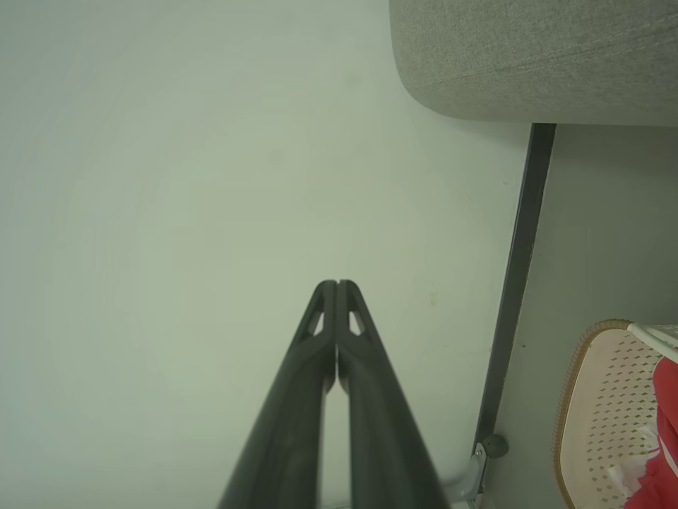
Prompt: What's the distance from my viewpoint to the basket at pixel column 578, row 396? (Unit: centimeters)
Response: Approx. 42.7 cm

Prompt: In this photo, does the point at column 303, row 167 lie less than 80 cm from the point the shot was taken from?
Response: Yep

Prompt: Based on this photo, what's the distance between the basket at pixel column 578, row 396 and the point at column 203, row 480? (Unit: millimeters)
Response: Approx. 854 mm

